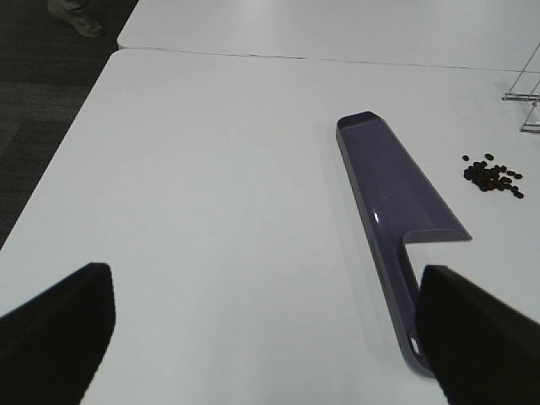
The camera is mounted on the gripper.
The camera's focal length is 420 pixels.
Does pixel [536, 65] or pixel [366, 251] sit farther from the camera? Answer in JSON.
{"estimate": "pixel [536, 65]"}
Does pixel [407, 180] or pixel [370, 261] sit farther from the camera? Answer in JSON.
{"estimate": "pixel [407, 180]"}
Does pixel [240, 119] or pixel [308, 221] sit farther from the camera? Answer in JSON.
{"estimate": "pixel [240, 119]"}
